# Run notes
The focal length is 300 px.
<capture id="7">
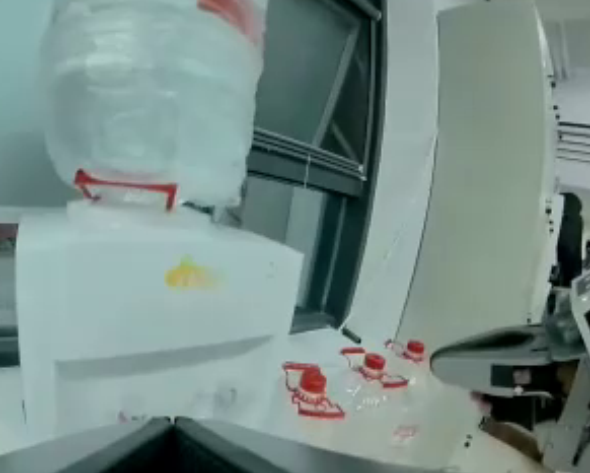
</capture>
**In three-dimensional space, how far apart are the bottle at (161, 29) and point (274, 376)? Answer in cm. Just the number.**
41

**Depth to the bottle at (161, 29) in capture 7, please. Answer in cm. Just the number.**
23

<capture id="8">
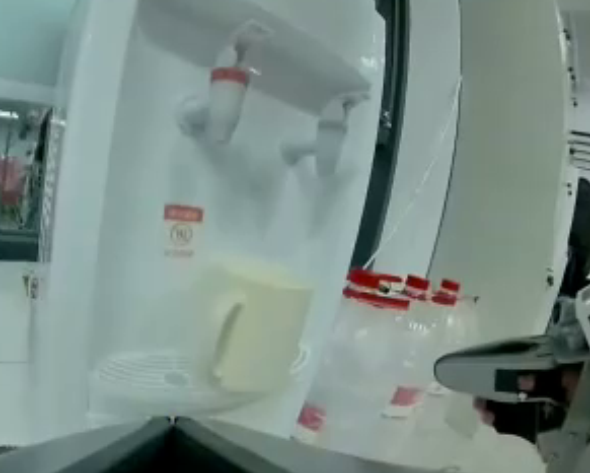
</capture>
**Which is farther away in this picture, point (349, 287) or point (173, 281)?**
point (349, 287)

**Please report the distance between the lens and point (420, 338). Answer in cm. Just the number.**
80

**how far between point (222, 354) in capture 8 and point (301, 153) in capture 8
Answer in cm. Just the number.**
19

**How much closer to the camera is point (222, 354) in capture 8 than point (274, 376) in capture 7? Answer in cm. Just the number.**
19

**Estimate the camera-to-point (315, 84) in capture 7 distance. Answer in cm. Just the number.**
135

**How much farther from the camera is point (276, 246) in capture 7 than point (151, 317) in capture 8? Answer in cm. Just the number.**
13

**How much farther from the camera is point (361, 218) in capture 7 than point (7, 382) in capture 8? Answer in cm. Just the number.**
117

